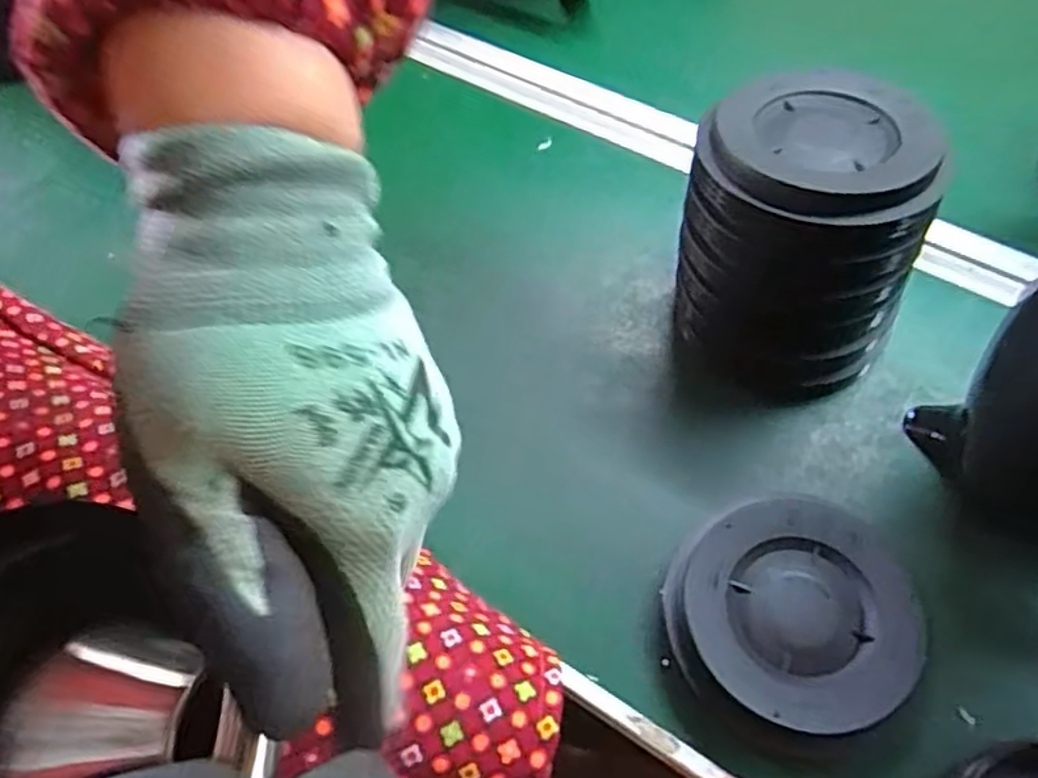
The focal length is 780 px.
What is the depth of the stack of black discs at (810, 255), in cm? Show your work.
Edges: (806, 71), (806, 400)
True size ~ 18.0 cm
Size in the image = 400 - 71 = 329 px
Distance from the camera = focal length * true size / size in the image = 780 * 18.0 / 329 = 42.7 cm
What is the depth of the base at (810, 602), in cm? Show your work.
Edges: (662, 615), (923, 615)
True size ~ 12.6 cm
Size in the image = 923 - 662 = 261 px
Distance from the camera = focal length * true size / size in the image = 780 * 12.6 / 261 = 37.7 cm
